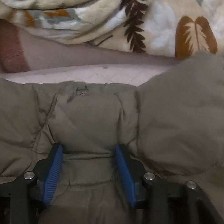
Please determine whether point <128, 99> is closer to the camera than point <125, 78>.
yes

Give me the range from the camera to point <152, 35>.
It's roughly 26.6 centimetres from the lens.

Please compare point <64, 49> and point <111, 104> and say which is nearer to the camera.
That's point <111, 104>.

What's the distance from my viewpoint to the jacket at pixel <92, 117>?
The jacket at pixel <92, 117> sits about 12.0 centimetres away.

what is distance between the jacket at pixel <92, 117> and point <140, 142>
Just about 4.5 centimetres.

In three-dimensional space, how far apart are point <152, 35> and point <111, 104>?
Around 22.0 centimetres, point to point.

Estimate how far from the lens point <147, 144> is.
Around 11.4 centimetres.

